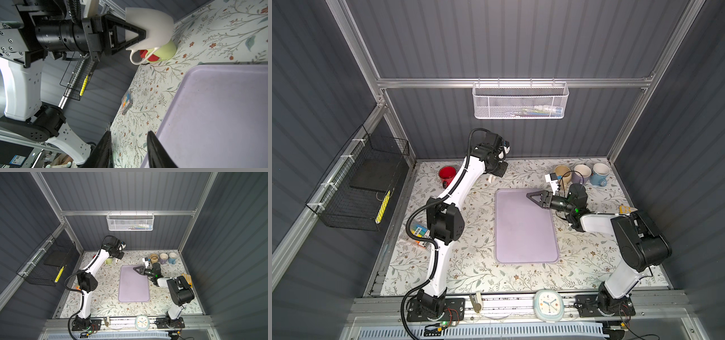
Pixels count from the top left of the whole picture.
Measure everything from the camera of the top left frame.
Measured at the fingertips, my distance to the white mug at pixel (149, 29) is 0.18 metres.
